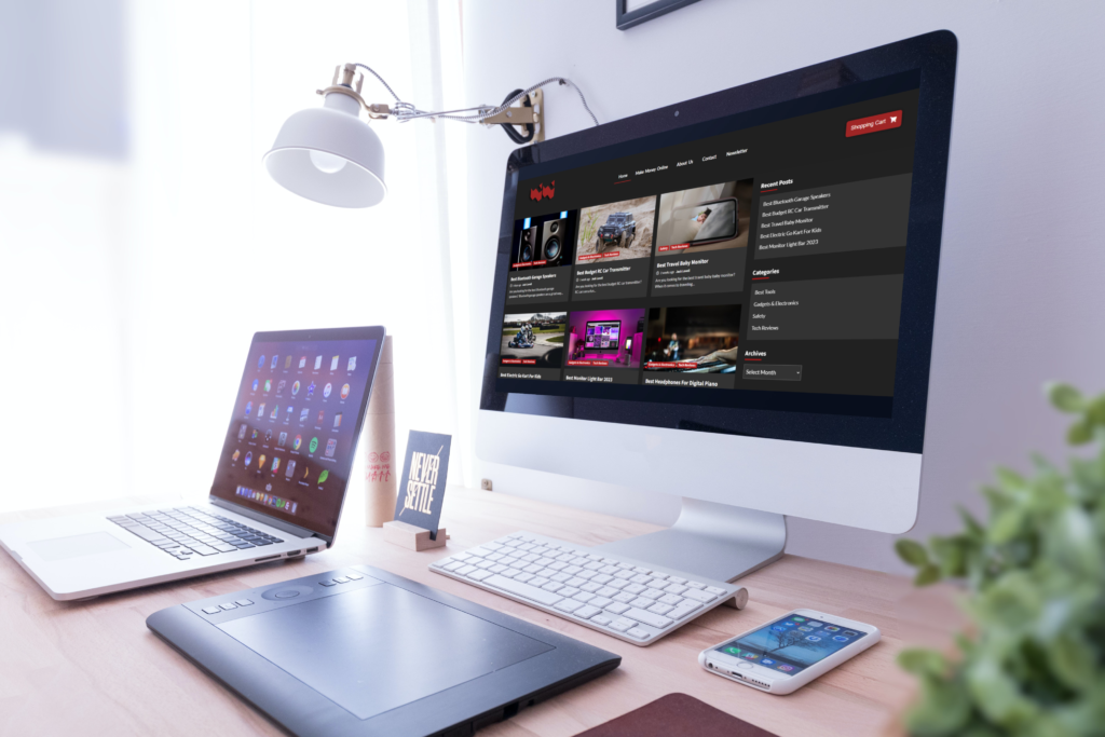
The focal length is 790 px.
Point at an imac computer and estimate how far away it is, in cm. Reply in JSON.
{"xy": [734, 305], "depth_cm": 66.6}
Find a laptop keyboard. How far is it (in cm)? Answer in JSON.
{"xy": [191, 532], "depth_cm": 78.2}
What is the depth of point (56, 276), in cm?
108.1
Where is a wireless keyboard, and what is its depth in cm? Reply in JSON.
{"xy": [589, 586], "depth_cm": 61.6}
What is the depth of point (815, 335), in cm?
62.2
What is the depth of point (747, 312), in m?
0.659
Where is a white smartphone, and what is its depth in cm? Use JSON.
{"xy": [789, 651], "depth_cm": 51.8}
